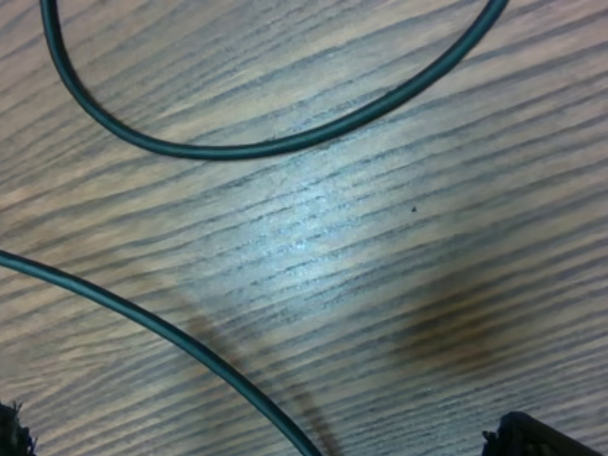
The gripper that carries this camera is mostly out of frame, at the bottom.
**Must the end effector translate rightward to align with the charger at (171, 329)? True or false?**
false

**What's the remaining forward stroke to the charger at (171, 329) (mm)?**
46 mm

